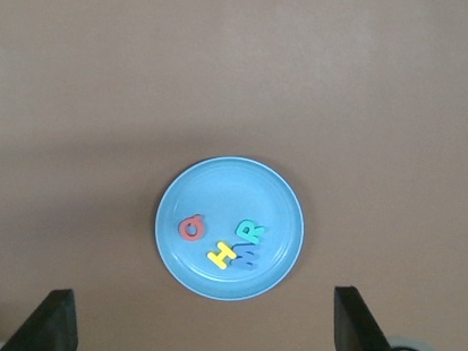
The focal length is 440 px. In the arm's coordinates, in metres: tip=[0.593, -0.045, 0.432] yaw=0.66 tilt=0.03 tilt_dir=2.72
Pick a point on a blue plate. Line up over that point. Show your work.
Blue plate: pixel (222, 185)
Going straight down, the gripper lands at: (228, 149)
Error right in the picture ≈ -0.008 m
Error up in the picture ≈ -0.048 m
Picture right, in the arm's axes = (cos(yaw), sin(yaw)) = (cos(0.66), sin(0.66)) = (0.790, 0.613)
Picture up, in the arm's axes = (-sin(yaw), cos(yaw)) = (-0.613, 0.790)
Move = error right × picture right + error up × picture up = -0.008 × (0.790, 0.613) + (-0.048) × (-0.613, 0.790) = (0.023, -0.043) m
Goal = tip + move = (0.593, -0.045) + (0.023, -0.043) = (0.616, -0.088) m
Distance to move = √(0.023² + (-0.043)²) = 0.049 m
Lined up to begin with (within 0.02 m)? 0.049 ≥ 0.02, so no
